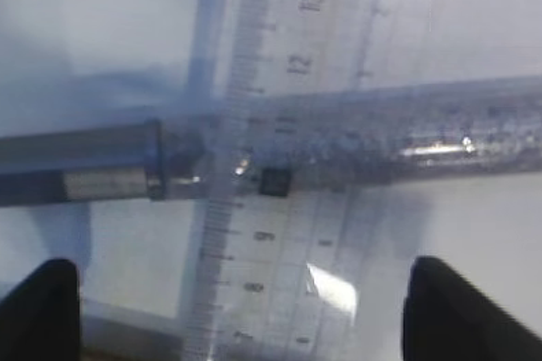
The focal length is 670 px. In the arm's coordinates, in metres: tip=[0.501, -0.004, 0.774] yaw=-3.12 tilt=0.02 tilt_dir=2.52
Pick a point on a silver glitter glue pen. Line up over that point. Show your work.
Silver glitter glue pen: at (339, 151)
Spot straight below the gripper: (241, 283)
Offset right in the picture ≈ 0.016 m
Offset up in the picture ≈ 0.030 m
Picture right, in the arm's axes = (cos(yaw), sin(yaw)) = (cos(-3.12), sin(-3.12)) = (-1.000, -0.022)
Picture up, in the arm's axes = (-sin(yaw), cos(yaw)) = (0.022, -1.000)
Move = offset right * picture right + offset up * picture up = 0.016 * (-1.000, -0.022) + 0.030 * (0.022, -1.000) = (-0.015, -0.030) m
Goal = tip + move = (0.501, -0.004) + (-0.015, -0.030) = (0.486, -0.034) m
Length of the move = sqrt((-0.015)^2 + (-0.030)^2) = 0.034 m
Lined up to begin with (within 0.02 m)? 0.034 >= 0.02, so no
